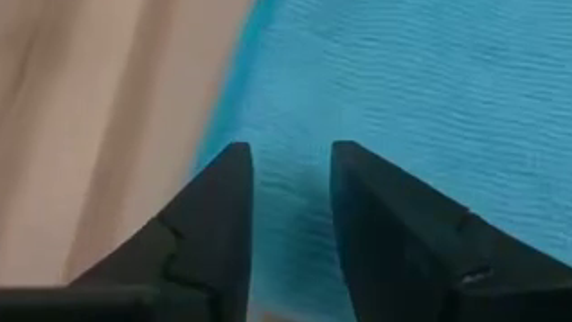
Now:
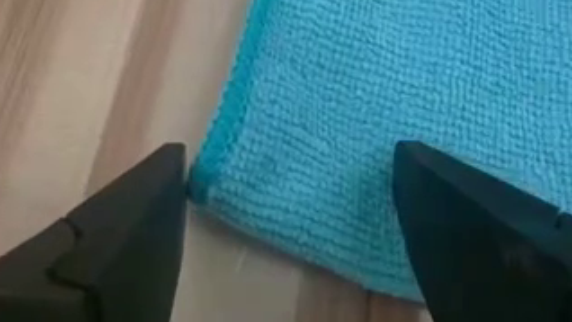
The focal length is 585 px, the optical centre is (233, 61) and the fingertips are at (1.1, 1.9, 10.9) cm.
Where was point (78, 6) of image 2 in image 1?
[54, 117]
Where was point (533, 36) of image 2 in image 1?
[491, 112]
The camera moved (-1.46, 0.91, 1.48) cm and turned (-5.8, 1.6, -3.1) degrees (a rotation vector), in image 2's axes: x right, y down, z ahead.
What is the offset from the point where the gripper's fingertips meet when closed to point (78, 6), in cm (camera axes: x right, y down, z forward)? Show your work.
Match in image 1: (54, 117)
Lens distortion: small
Corrected for the turn = (54, 117) rotated by (5.8, -1.6, 3.1) degrees = (35, 48)
Parallax in x = 35 - 78 = -43 px
Pixels from centre = 35 - 233 = -198 px
Depth = (focal length * move right - pixels from centre * move ahead) / parallax = (585 * (-1.46) - (-198) * 1.48) / (-43) = (-854.1 - (-293.04)) / (-43) = -561.06 / (-43) = 13.0 cm
Right of the camera = (x - centre x) * depth / focal length = (78 - 233) * 13.0 / 585 = -3.4 cm
Down from the camera = (y - centre y) * depth / focal length = (6 - 61) * 13.0 / 585 = -1.2 cm
From the fingertips = (right, down, depth) - fingertips = (-3.4, -1.2, 13.0) - (1.1, 1.9, 10.9) = (-4.5, -3.1, 2.1) cm
Would the fingertips close on that exact spot? no
